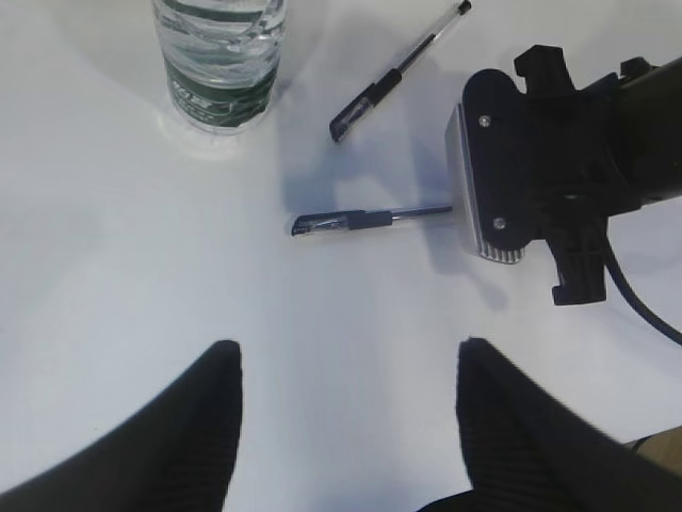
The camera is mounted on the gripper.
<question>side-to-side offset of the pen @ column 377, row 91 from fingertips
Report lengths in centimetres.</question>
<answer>2.1 centimetres to the right</answer>
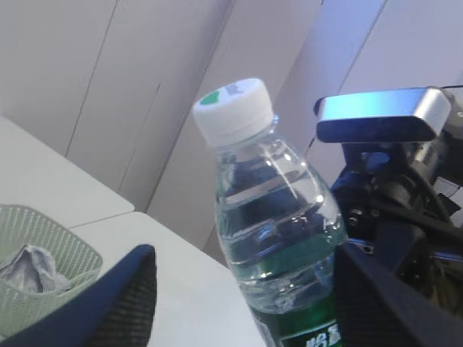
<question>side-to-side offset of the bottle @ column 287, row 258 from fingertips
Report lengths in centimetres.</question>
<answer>1.5 centimetres to the right</answer>
